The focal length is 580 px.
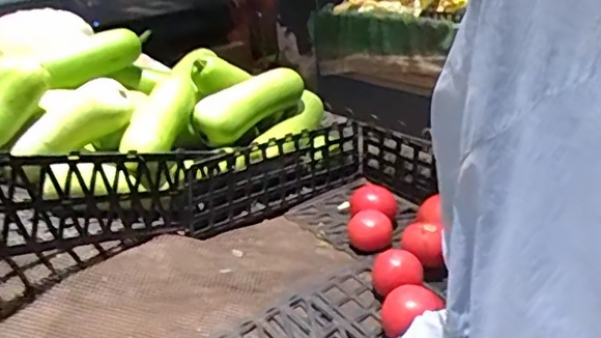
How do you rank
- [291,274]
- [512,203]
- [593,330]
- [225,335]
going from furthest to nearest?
1. [291,274]
2. [225,335]
3. [512,203]
4. [593,330]

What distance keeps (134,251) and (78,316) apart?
0.113m

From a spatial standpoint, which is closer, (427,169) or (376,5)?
(427,169)

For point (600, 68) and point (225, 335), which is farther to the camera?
point (225, 335)

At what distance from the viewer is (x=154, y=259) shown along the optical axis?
0.733 m

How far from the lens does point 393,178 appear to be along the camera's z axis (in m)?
1.014

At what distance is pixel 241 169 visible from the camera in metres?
0.868

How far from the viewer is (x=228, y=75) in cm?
107.7

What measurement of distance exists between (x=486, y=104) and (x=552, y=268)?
7.7cm

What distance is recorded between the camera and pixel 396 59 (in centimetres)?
236.0

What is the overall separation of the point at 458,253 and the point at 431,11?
219.3cm

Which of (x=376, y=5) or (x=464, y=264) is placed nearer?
(x=464, y=264)

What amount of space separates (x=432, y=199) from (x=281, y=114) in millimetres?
309

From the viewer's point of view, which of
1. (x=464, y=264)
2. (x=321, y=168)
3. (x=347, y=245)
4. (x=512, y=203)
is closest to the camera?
(x=512, y=203)

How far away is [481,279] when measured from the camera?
0.828ft

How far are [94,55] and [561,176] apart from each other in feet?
2.443

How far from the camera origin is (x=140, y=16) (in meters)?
2.407

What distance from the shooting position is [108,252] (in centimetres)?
71.1

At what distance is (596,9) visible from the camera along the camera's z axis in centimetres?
20.0

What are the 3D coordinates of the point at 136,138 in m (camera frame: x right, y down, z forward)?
(-0.246, -0.046, 0.877)

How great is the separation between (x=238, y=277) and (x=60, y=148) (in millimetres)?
295

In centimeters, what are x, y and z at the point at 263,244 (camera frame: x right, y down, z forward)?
(-5.3, 10.9, 85.0)

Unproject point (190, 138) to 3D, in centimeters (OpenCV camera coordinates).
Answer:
(-17.9, -4.9, 94.6)
